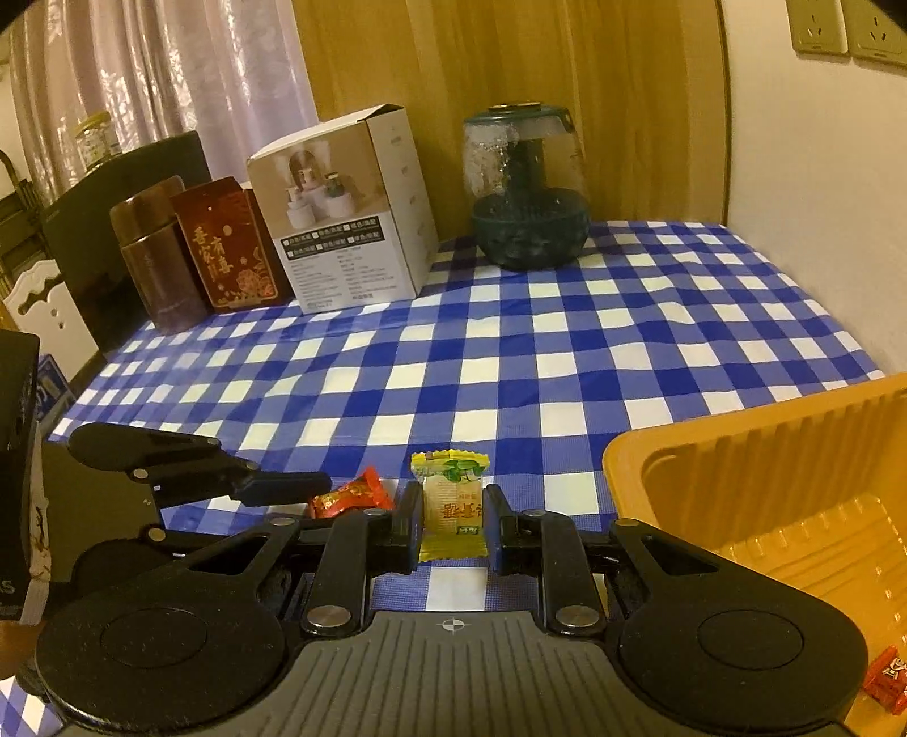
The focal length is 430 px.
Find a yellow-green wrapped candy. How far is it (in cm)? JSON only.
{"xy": [452, 502], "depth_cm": 13.8}
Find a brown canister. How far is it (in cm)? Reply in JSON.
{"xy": [156, 255], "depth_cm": 41.4}
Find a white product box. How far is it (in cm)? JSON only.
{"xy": [339, 244], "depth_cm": 37.8}
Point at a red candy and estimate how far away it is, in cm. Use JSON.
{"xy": [351, 498], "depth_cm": 21.3}
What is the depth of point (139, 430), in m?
0.174
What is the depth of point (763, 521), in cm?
15.7
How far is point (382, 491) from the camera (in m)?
0.225
